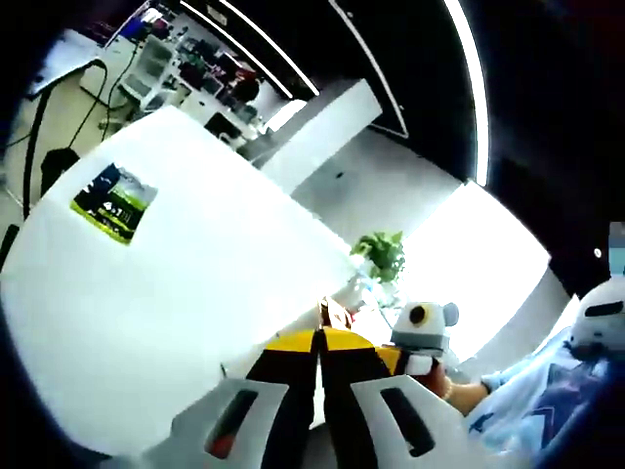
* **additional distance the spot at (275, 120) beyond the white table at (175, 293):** 4.97 m
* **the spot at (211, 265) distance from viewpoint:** 0.32 m
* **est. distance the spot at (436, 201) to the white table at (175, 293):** 3.10 m
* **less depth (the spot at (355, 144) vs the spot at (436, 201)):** the spot at (436, 201)
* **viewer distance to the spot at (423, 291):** 2.27 m
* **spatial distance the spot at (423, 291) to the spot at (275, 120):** 5.49 m
